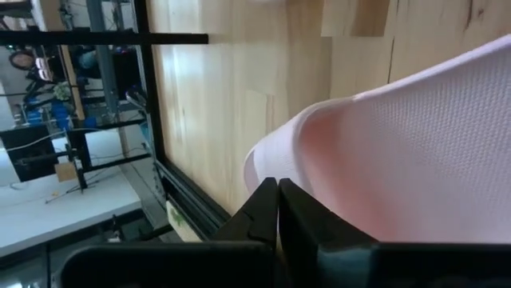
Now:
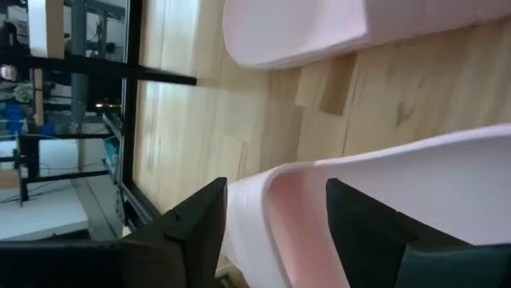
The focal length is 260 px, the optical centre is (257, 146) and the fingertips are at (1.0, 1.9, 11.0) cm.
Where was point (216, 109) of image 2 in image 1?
[234, 65]
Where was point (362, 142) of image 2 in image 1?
[413, 61]
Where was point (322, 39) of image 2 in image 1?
out of view
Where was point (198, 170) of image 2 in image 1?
[225, 135]
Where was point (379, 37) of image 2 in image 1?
out of view
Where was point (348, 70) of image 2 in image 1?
out of view
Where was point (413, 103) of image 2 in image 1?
out of view
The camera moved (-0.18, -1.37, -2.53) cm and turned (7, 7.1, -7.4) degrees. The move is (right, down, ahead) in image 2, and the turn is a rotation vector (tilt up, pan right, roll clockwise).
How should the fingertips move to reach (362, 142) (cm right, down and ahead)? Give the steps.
Match in image 1: (413, 61)
Lens distortion: small
Corrected for the turn = (413, 61) rotated by (-7, -7.1, 7.4) degrees = (375, 116)
Disparity in y = 116 - 142 = -26 px
Pixels from centre = 116 - 146 = -30 px
Depth = (focal length * move down - pixels from centre * move ahead) / disparity = (260 * (-1.37) - (-30) * (-2.53)) / (-26) = (-356.2 - 75.9) / (-26) = -432.1 / (-26) = 16.6 cm
Right of the camera = (x - centre x) * depth / focal length = (362 - 257) * 16.6 / 260 = 6.7 cm
Down from the camera = (y - centre y) * depth / focal length = (142 - 146) * 16.6 / 260 = -0.3 cm
From the fingertips = (right, down, depth) - fingertips = (6.7, -0.3, 16.6) - (1.0, 1.9, 11.0) = (5.7, -2.2, 5.6) cm
Between the fingers? no
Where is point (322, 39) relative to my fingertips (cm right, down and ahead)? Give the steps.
Match in image 1: out of view, so can't triangulate
Depth ~ 15.8 cm
Right of the camera = (x - centre x) * depth / focal length = (322 - 257) * 15.8 / 260 = 4.0 cm
Down from the camera = (y - centre y) * depth / focal length = (39 - 146) * 15.8 / 260 = -6.5 cm
From the fingertips = (right, down, depth) - fingertips = (4.0, -6.5, 15.8) - (1.0, 1.9, 11.0) = (3.0, -8.4, 4.8) cm
Between the fingers? no
